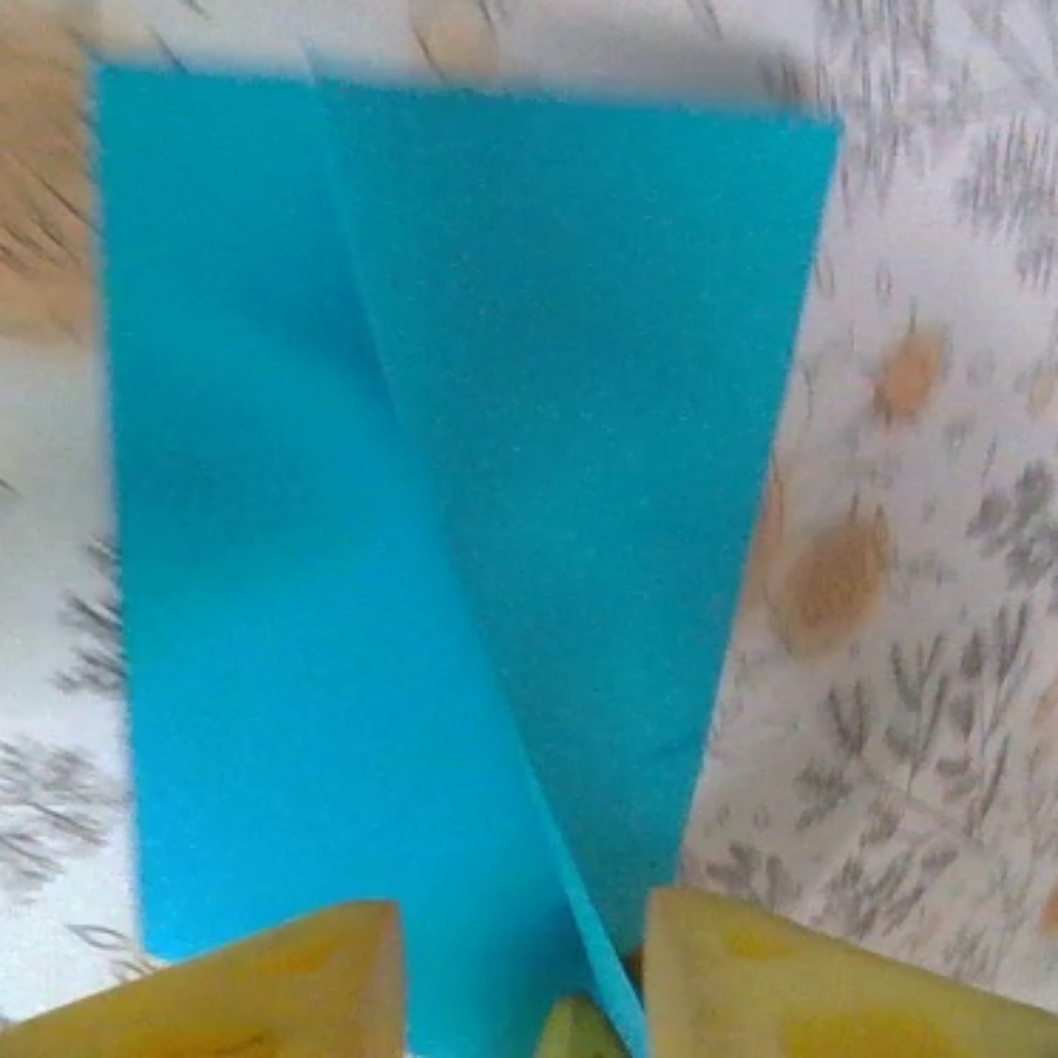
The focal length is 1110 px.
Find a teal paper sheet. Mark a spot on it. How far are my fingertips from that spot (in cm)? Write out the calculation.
Where the fingertips would meet: pixel (527, 947), depth: about 9.4 cm
Teal paper sheet: pixel (443, 426), depth: about 12.7 cm
Ahead = object depth - fingertip depth = 12.7 - 9.4 = 3.3 cm
Right of the fingertips: about -0.9 cm
Down from the fingertips: about -4.8 cm
Straight-line distance = sqrt(ahead^2 + right^2 + down^2) = sqrt(3.3^2 + (-0.9)^2 + (-4.8)^2) = 5.9 cm
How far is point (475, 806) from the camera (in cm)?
15.2
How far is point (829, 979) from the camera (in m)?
0.074
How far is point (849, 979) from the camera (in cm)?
7.3
